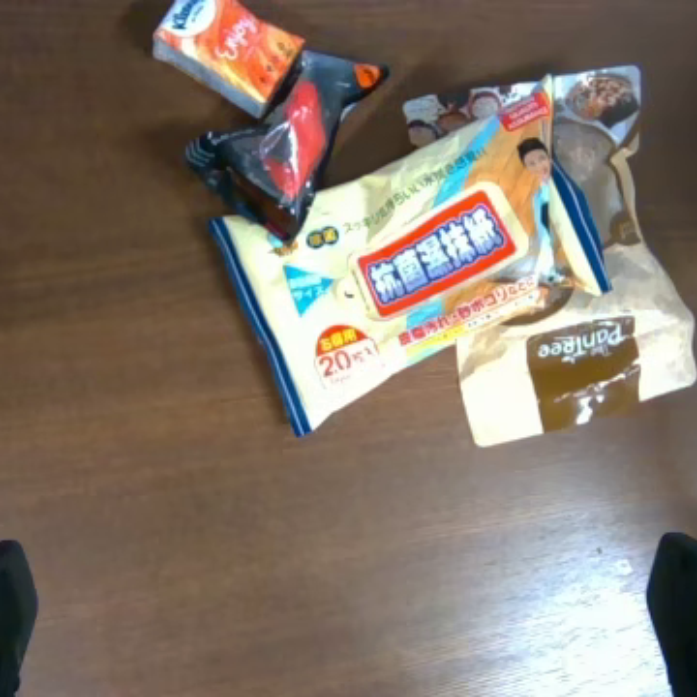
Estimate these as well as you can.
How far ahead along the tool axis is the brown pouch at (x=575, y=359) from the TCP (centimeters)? 28.1 cm.
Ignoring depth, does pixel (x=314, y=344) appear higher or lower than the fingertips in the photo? In the photo, pixel (x=314, y=344) appears higher than the fingertips.
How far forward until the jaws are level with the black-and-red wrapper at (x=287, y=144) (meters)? That'd be 0.305 m.
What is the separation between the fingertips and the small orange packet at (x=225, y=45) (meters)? I estimate 0.341 m.
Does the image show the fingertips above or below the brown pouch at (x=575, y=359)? The fingertips appear below the brown pouch at (x=575, y=359) in the image.
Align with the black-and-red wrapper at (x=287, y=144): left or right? That's left.
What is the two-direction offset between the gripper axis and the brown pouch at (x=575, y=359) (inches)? You'd move 5.7 in right and 4.2 in down.
